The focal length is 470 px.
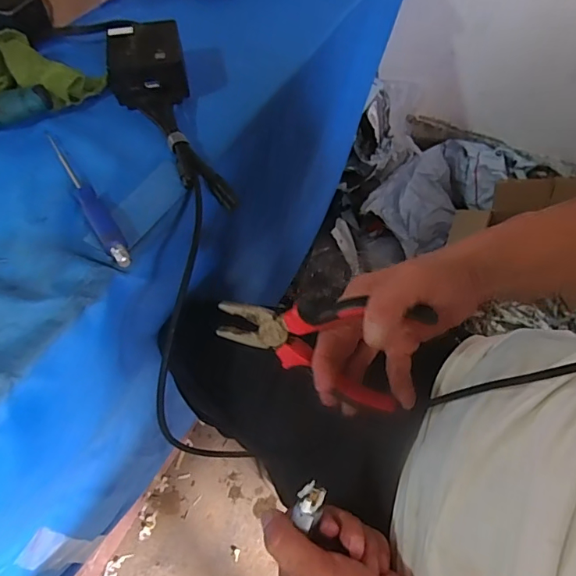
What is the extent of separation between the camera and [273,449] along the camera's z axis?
1.890 ft

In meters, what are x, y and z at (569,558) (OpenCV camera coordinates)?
(0.133, 0.128, 0.222)

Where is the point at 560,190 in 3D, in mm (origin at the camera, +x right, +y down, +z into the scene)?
(498, -179, 858)

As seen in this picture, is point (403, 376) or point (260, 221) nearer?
point (403, 376)

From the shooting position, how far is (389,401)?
35.3 centimetres

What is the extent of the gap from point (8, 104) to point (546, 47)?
2.677 ft

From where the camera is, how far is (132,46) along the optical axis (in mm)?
468

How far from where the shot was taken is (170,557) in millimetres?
821

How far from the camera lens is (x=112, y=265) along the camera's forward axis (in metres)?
0.38

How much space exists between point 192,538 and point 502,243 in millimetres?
766

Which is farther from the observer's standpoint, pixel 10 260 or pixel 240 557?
pixel 240 557

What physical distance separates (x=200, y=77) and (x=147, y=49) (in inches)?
2.53

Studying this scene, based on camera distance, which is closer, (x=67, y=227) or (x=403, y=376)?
(x=403, y=376)

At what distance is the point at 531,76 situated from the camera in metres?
0.84

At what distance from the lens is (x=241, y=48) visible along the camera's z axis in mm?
552

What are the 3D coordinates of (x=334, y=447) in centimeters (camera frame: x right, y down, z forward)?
(5.8, 19.8, 58.2)

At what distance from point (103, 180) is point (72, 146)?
2.45 inches

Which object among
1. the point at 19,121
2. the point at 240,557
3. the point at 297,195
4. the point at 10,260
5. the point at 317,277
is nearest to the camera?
the point at 10,260

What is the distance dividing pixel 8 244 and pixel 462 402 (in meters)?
0.39

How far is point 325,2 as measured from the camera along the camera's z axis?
616mm

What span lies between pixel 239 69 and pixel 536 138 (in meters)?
0.67

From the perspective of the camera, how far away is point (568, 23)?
2.447ft

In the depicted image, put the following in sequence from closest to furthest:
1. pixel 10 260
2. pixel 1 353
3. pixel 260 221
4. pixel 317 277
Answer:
pixel 1 353 < pixel 10 260 < pixel 260 221 < pixel 317 277
